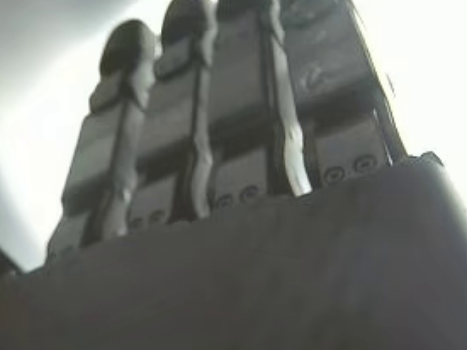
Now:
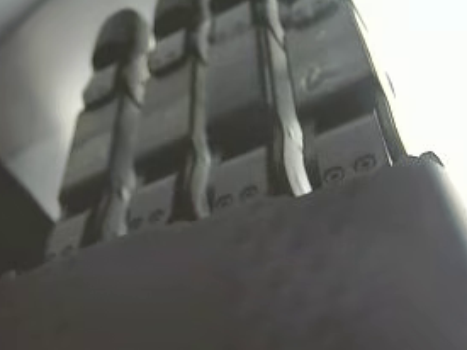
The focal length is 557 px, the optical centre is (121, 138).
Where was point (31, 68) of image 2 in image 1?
out of view
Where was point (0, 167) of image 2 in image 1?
out of view
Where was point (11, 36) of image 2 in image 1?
out of view
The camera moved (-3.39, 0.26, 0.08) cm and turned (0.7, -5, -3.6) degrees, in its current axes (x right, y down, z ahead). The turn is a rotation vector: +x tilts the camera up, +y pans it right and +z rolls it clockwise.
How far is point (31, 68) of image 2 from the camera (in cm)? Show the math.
In image 1: out of view, so can't triangulate
Estimated depth ≈ 53.3 cm
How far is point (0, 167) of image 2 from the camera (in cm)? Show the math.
In image 1: out of view, so can't triangulate
Estimated depth ≈ 64.7 cm
